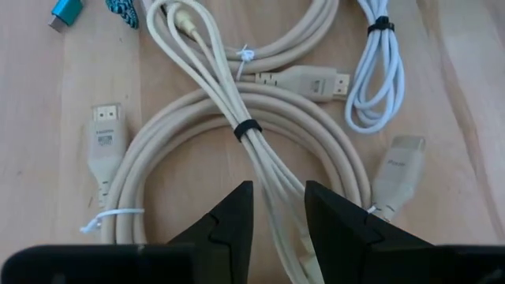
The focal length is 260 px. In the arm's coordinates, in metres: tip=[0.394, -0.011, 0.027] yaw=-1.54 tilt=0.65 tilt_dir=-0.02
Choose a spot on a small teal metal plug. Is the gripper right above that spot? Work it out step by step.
Small teal metal plug: pixel (65, 12)
Where the gripper would land: (276, 190)
Error right in the picture ≈ -0.126 m
Error up in the picture ≈ 0.110 m
Picture right, in the arm's axes = (cos(yaw), sin(yaw)) = (cos(-1.54), sin(-1.54)) = (0.031, -1.000)
Picture up, in the arm's axes = (-sin(yaw), cos(yaw)) = (1.000, 0.031)
Move = error right × picture right + error up × picture up = -0.126 × (0.031, -1.000) + 0.110 × (1.000, 0.031) = (0.106, 0.129) m
Goal = tip + move = (0.394, -0.011) + (0.106, 0.129) = (0.500, 0.118) m
Length of the move = √(0.106² + 0.129²) = 0.167 m
Lined up (within 0.02 m)? 0.167 ≥ 0.02, so no
